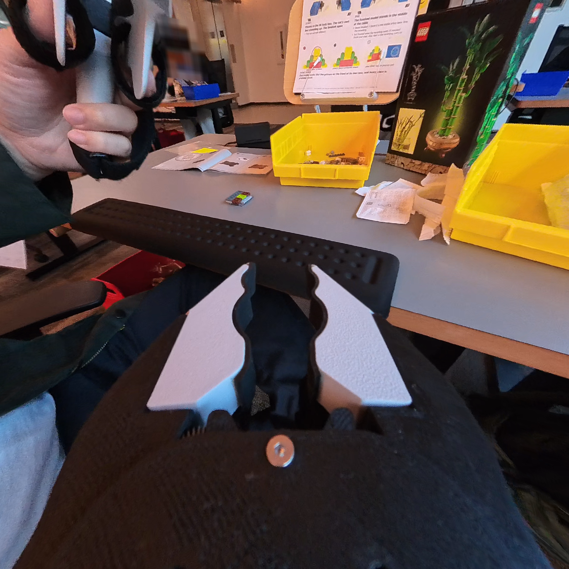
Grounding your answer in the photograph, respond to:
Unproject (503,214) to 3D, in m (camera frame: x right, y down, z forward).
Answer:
(0.362, -0.115, 0.394)

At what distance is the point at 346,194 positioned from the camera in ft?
1.66

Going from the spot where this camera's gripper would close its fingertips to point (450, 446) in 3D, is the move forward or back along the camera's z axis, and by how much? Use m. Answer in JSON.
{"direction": "back", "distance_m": 0.099}

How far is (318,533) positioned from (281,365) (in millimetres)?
247

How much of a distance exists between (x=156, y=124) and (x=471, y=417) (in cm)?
428.8

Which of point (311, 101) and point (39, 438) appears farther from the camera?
point (311, 101)

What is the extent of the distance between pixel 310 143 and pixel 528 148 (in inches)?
19.78

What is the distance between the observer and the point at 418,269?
12.43 inches

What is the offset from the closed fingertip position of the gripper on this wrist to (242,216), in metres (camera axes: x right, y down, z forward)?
(-0.080, -0.118, 0.309)

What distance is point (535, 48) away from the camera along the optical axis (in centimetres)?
274.7

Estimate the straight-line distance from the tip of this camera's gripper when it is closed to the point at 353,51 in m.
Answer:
0.75

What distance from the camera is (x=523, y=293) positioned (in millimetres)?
273

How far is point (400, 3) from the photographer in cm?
53.8

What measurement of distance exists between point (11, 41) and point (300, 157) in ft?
2.03

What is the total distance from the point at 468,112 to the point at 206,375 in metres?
0.63

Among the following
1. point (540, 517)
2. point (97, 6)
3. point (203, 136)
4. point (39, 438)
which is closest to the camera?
point (97, 6)

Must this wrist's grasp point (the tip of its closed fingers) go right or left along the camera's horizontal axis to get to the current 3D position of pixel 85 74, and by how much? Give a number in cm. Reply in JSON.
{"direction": "left", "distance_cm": 13.8}

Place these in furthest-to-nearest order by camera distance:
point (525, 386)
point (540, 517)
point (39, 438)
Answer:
point (525, 386)
point (540, 517)
point (39, 438)

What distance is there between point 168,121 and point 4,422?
13.358 ft

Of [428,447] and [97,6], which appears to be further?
[97,6]

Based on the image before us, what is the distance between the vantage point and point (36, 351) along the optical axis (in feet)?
0.88

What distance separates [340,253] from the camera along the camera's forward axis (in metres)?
0.32

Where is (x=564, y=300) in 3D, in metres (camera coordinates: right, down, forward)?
(0.308, 0.017, 0.262)

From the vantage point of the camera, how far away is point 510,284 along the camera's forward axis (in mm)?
285

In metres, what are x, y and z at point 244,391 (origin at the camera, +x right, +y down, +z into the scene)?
(-0.012, 0.033, 0.074)

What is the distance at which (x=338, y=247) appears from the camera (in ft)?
1.08

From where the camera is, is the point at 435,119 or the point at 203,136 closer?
the point at 435,119
